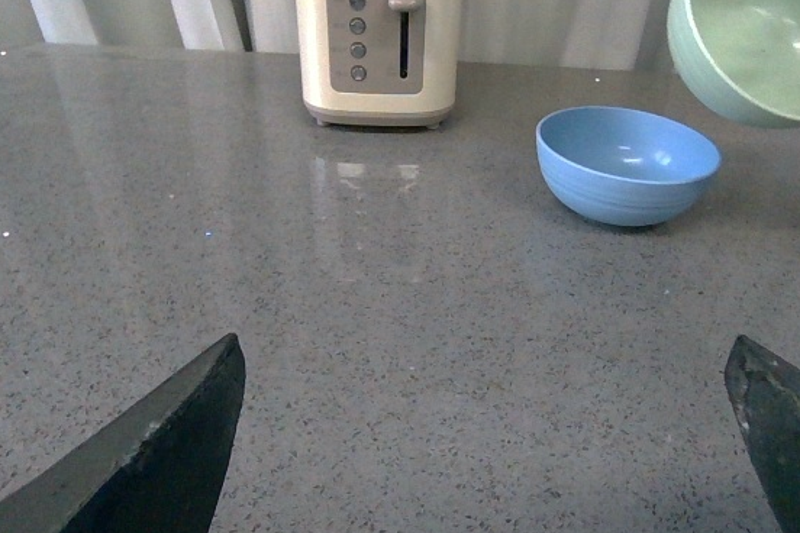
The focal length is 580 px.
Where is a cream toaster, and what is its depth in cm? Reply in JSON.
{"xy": [378, 16], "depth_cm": 49.2}
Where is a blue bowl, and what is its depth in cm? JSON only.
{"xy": [628, 162], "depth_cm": 48.5}
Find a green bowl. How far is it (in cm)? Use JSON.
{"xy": [767, 16], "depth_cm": 40.3}
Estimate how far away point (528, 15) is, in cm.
75.9
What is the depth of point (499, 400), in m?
0.290
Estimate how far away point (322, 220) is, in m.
0.428
